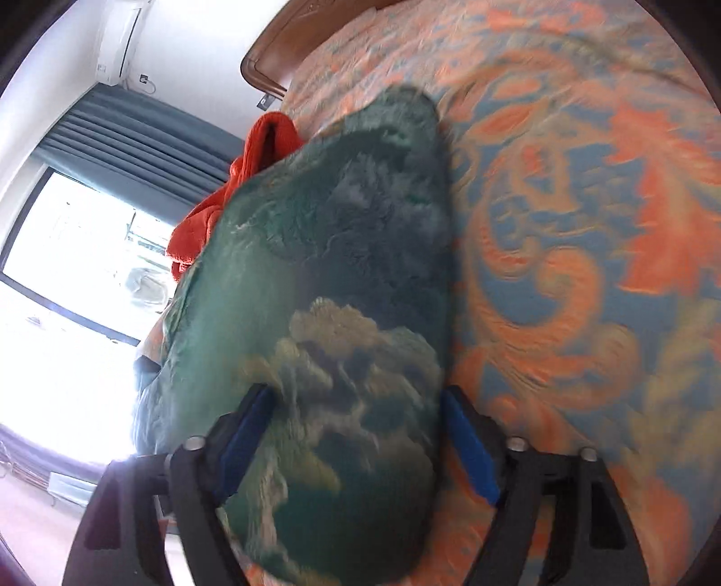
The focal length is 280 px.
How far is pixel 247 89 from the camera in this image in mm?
1440

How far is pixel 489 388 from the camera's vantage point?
0.324 feet

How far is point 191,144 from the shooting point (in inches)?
65.66

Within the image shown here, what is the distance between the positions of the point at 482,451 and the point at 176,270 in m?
0.792

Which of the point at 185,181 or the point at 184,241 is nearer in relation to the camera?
the point at 184,241

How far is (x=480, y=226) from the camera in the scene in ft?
0.404

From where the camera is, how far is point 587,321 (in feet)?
0.234

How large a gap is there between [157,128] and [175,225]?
3.142ft

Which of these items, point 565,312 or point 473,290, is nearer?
point 565,312

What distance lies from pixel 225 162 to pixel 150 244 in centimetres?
90.3

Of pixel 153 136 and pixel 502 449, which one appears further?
pixel 153 136

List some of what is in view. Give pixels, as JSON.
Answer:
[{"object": "wooden headboard", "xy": [289, 45]}, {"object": "orange cloth", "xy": [240, 177]}]

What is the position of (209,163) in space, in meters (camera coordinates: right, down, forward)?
(-1.140, -1.154, 1.751)

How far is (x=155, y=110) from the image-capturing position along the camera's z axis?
1421 mm

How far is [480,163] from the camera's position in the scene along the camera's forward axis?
131 mm

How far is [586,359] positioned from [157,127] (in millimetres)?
2688

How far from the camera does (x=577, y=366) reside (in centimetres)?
7.1

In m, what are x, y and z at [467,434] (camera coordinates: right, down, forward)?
(0.038, 0.042, 0.083)
